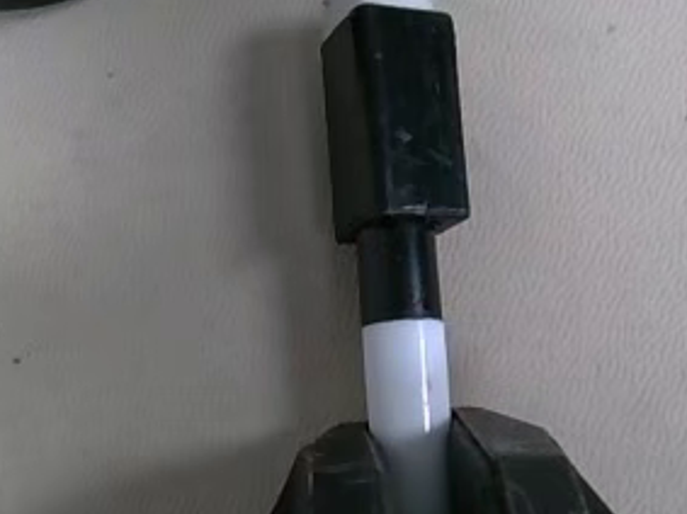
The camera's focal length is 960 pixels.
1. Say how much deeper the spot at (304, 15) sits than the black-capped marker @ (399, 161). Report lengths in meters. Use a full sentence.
The distance from the camera to the spot at (304, 15) exceeds that to the black-capped marker @ (399, 161) by 0.027 m.
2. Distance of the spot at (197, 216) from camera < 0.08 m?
no
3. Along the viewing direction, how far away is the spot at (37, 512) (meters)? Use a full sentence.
The distance from the camera to the spot at (37, 512) comes out to 0.108 m.
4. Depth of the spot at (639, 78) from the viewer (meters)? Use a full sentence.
From the lens, the spot at (639, 78) is about 0.119 m away.
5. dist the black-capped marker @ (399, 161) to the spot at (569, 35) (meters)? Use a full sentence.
The direct distance between the black-capped marker @ (399, 161) and the spot at (569, 35) works out to 0.038 m.
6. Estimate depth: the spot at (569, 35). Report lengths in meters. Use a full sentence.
The image puts the spot at (569, 35) at a depth of 0.121 m.
